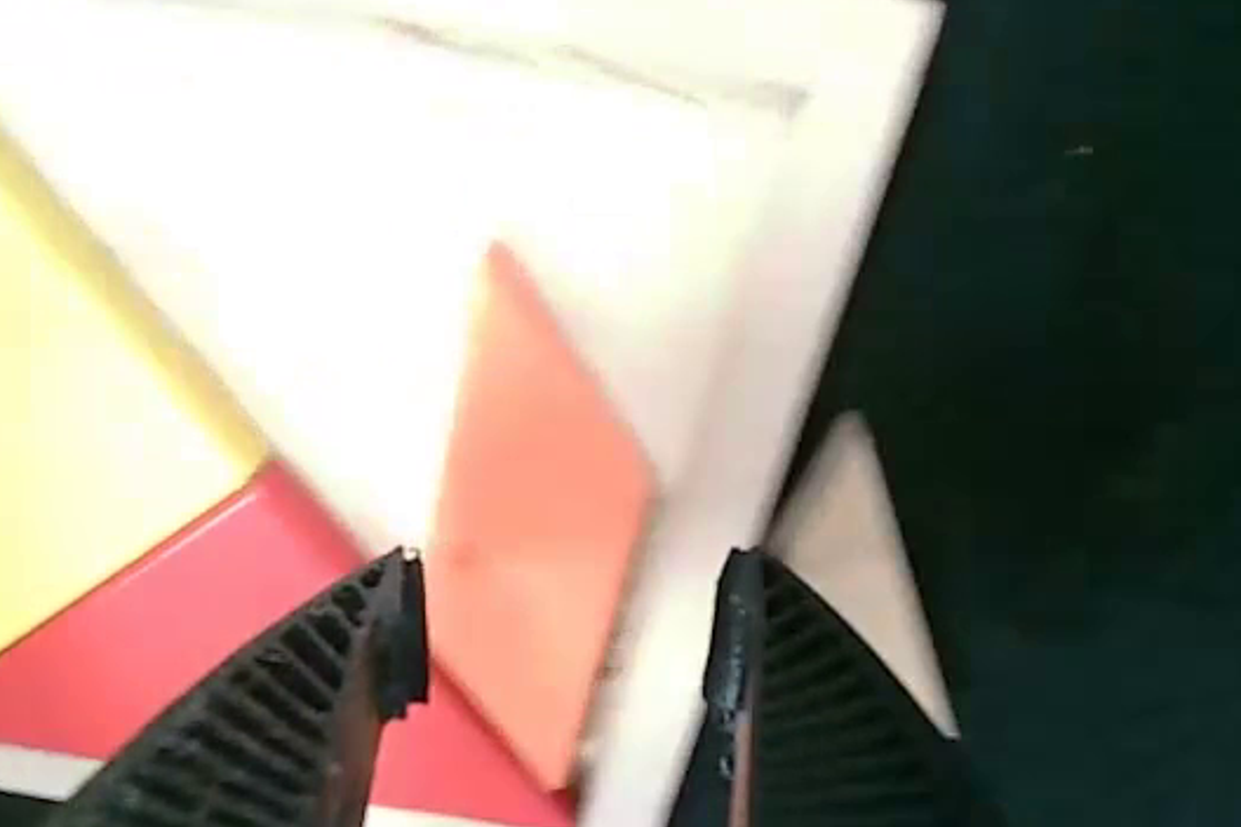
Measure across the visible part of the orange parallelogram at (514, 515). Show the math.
Actual span ≈ 2.7 cm
Opposite edges: (438, 500), (641, 541)
Span in the image = sqrt((641 - 438)^2 + (541 - 500)^2) = 207 px
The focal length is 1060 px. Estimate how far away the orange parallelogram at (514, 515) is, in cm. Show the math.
Distance = focal length * actual span / span in the image = 1060 * 2.7 / 207 = 13.8 cm
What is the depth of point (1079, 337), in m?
0.13
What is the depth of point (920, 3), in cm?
10.7
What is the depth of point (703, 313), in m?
0.12
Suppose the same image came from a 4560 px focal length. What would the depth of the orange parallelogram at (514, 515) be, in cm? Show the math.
Distance = focal length * actual span / span in the image = 4560 * 2.7 / 207 = 59.5 cm
